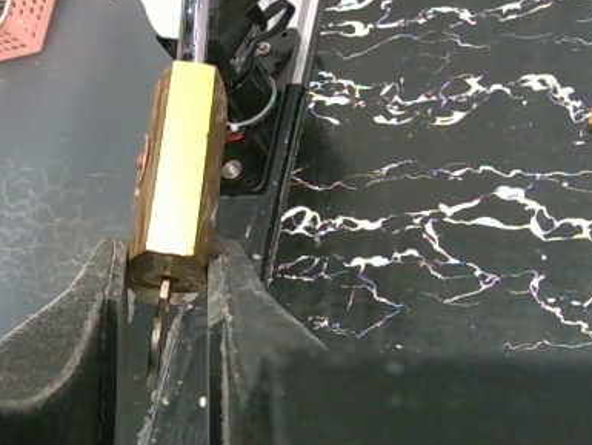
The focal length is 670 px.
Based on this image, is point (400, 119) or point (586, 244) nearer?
point (586, 244)

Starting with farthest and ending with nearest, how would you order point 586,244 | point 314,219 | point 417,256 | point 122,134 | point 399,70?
point 122,134
point 399,70
point 314,219
point 417,256
point 586,244

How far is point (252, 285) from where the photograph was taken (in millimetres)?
114

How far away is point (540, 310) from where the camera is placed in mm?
482

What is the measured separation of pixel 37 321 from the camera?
0.093 meters

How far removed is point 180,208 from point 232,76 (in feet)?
1.582

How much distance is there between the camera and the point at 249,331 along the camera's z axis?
0.091 meters

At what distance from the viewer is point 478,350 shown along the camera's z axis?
1.582ft

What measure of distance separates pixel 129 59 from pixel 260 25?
0.282 metres

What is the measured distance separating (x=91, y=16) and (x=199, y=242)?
32.88 inches

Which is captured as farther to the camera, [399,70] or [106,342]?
[399,70]

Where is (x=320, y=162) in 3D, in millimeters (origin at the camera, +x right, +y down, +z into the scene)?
(20, -55, 607)

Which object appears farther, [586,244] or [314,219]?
[314,219]

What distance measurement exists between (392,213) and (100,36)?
1.607 ft

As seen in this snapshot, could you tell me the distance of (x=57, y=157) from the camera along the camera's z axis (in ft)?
2.457

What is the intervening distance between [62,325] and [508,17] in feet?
1.956

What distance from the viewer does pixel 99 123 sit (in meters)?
0.749

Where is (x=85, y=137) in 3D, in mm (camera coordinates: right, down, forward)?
(-245, -98, 746)

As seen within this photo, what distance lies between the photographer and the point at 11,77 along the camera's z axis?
2.838 feet

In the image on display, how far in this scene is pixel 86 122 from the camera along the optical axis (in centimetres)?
75.9

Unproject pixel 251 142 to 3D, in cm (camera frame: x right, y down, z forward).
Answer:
(-4.4, -7.7, 63.5)

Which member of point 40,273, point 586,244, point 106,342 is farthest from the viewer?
point 40,273

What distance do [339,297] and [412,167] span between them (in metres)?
0.127
